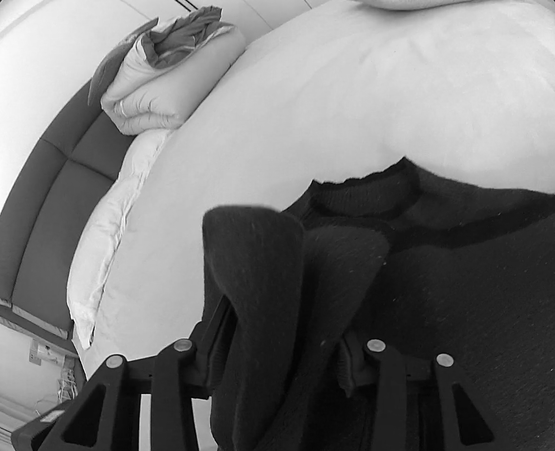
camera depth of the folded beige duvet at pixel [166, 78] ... 0.773 meters
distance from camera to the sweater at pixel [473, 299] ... 0.093 meters
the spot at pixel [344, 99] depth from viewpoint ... 0.273 meters
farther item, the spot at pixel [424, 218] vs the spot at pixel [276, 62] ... the spot at pixel [276, 62]
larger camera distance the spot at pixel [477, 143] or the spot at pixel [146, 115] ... the spot at pixel [146, 115]
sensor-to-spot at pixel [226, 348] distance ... 0.086 meters
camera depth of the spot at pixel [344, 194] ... 0.189 meters
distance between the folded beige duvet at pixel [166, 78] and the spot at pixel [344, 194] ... 0.958 meters
